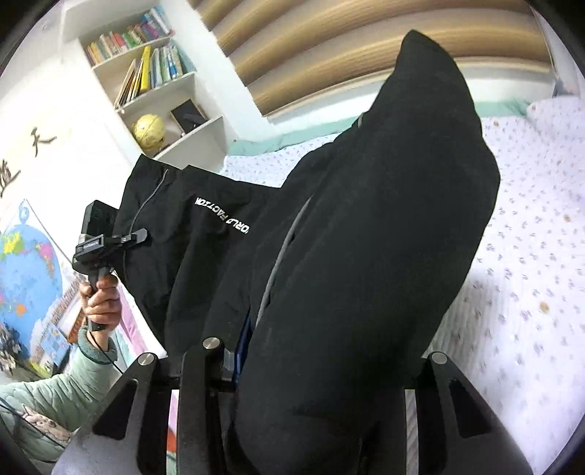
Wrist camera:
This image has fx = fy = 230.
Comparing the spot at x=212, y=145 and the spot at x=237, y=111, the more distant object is the spot at x=212, y=145.
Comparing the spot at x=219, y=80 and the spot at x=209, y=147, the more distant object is the spot at x=209, y=147.
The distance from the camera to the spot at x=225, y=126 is 44.9 inches.
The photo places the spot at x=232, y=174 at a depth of 41.5 inches.
